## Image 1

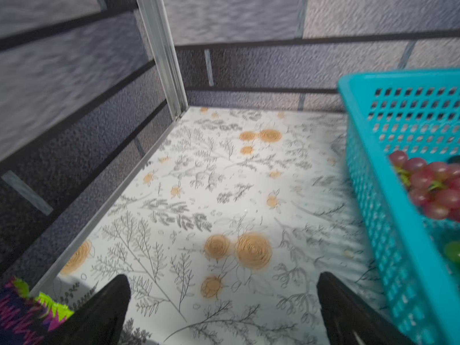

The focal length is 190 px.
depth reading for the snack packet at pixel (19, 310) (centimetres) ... 15.9
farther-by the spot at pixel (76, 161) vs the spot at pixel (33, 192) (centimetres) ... 4.8
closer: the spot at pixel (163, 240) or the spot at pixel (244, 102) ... spot at pixel (163, 240)
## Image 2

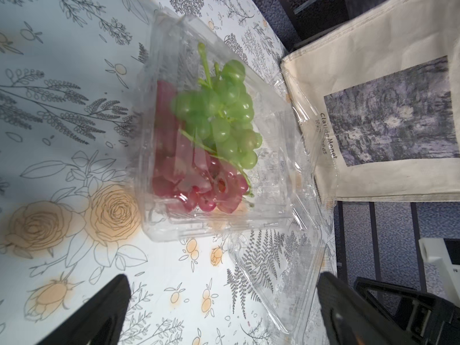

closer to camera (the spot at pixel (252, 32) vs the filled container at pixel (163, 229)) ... filled container at pixel (163, 229)
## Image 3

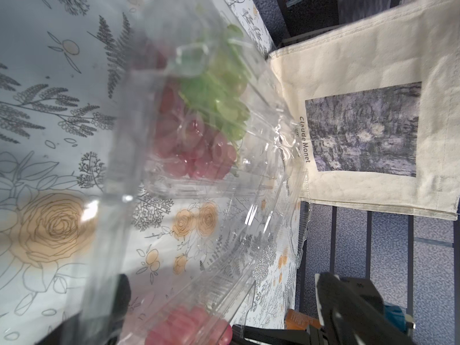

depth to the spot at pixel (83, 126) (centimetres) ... 12.3
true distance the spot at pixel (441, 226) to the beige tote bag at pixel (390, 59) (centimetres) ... 48.2
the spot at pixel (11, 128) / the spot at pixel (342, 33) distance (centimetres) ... 40.5
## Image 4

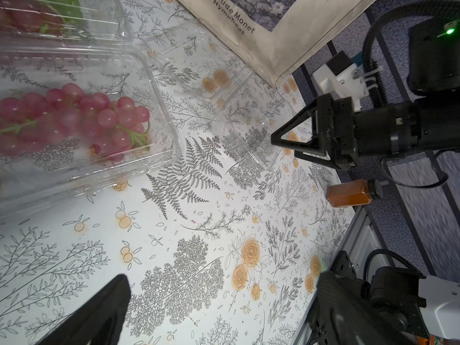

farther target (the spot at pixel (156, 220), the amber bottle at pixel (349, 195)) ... amber bottle at pixel (349, 195)
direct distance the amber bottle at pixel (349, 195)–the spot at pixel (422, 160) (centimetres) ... 21.0
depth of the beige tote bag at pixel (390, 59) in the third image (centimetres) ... 29.1
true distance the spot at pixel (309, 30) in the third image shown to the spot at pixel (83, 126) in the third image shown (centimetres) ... 47.9
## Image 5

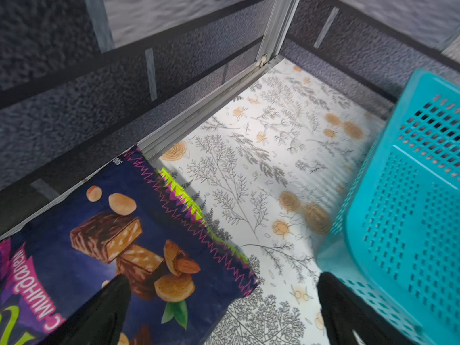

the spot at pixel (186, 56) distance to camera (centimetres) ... 27.8
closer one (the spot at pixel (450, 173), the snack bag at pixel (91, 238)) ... snack bag at pixel (91, 238)
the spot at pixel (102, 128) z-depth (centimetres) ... 23.3
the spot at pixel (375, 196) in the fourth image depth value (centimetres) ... 43.8
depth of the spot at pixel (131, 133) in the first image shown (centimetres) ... 37.7
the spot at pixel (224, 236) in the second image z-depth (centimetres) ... 22.8
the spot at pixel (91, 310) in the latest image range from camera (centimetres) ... 7.2
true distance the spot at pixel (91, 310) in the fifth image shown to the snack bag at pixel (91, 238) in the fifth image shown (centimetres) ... 9.5
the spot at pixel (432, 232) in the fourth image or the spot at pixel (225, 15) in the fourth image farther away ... spot at pixel (432, 232) in the fourth image
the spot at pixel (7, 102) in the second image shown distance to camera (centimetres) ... 10.0
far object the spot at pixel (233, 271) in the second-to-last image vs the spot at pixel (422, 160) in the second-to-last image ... spot at pixel (422, 160) in the second-to-last image
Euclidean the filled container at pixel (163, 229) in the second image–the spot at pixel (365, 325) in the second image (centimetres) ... 14.3
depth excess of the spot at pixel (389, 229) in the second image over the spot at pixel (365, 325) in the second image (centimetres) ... 52.0
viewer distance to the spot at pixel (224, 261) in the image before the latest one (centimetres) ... 28.8
